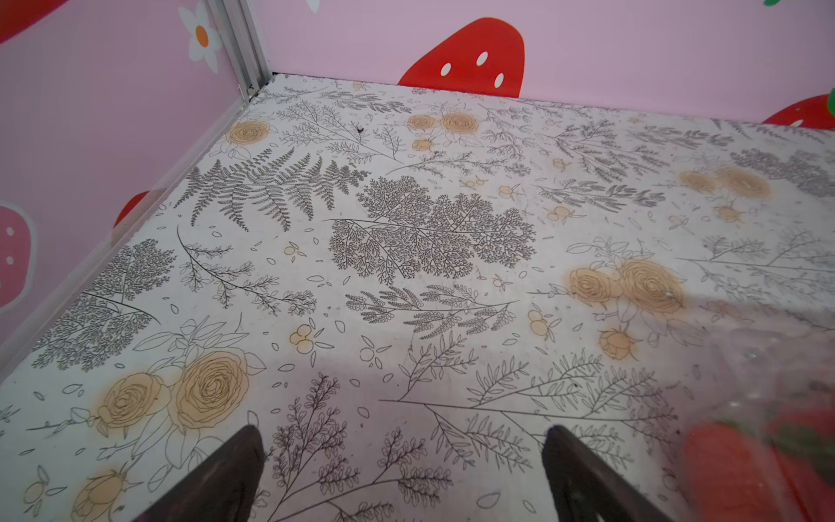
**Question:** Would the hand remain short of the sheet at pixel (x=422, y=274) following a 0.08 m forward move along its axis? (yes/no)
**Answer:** Yes.

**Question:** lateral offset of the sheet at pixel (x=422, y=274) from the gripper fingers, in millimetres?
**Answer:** Right by 11 mm.

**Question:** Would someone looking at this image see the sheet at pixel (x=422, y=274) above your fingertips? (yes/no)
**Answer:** Yes.

